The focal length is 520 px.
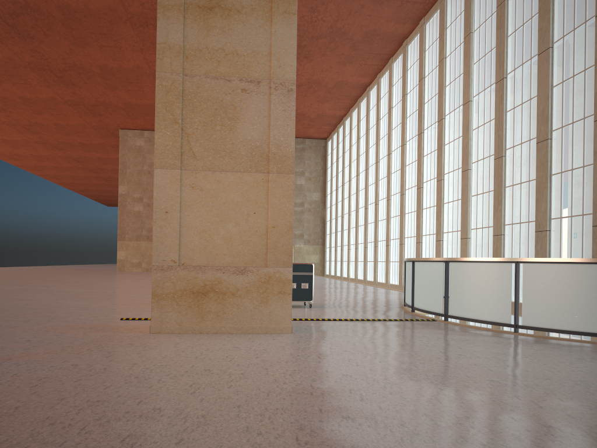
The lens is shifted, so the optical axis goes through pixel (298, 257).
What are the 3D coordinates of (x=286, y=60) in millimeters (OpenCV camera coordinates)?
(-264, -4365, 11410)

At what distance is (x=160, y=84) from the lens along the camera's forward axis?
1105cm

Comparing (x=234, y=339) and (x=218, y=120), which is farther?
(x=218, y=120)

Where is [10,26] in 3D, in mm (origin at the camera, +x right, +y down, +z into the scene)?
(-19730, -15853, 35379)

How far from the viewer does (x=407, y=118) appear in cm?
3599

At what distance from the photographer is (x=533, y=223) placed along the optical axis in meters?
20.8

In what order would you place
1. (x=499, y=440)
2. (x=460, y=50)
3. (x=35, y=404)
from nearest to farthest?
1. (x=499, y=440)
2. (x=35, y=404)
3. (x=460, y=50)

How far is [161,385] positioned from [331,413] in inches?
91.3

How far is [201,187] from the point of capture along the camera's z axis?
440 inches

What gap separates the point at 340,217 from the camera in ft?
189

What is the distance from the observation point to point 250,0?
1134cm

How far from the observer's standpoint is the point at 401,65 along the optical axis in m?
37.5

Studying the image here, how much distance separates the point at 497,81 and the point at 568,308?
15.8 m

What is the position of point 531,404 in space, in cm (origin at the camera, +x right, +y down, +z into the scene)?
(268, 168, 592)

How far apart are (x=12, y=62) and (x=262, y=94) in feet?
130

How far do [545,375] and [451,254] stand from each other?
21.7 m

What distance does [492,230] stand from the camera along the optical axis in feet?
78.9

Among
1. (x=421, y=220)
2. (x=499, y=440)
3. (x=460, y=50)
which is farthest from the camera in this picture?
(x=421, y=220)

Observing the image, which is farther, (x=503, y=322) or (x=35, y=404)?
(x=503, y=322)

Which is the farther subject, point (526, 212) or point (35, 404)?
point (526, 212)

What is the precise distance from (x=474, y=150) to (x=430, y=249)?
7.37 metres

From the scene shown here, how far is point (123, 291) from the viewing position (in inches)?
963

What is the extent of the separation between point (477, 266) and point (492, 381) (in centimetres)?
645
